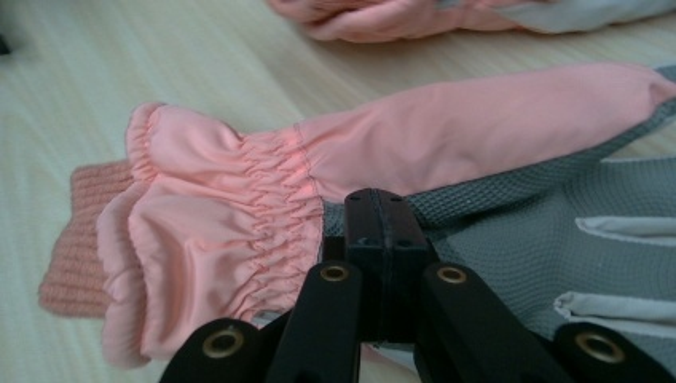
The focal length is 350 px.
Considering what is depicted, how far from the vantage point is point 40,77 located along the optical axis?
19.3 centimetres

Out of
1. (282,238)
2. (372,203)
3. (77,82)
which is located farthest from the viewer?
(77,82)

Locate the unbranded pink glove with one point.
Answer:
[239, 208]

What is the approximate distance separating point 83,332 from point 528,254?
0.172 m

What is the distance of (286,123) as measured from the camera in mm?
167

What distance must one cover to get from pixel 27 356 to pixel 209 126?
11.7 centimetres

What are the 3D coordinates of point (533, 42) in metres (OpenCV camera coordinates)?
(0.098, -0.074, 0.172)

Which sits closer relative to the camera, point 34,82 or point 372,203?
point 372,203

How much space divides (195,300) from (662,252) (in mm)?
155

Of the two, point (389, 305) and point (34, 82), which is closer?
point (389, 305)

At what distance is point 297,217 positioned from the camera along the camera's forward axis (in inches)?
5.11

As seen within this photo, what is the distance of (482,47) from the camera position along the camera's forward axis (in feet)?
0.568

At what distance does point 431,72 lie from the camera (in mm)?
170

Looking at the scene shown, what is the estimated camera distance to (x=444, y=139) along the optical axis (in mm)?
139

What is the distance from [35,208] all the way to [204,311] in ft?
0.388

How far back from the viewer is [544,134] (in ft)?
0.435

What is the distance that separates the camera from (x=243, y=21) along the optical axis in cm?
19.3

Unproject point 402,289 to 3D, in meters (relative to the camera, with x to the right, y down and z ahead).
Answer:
(0.014, 0.021, 0.076)
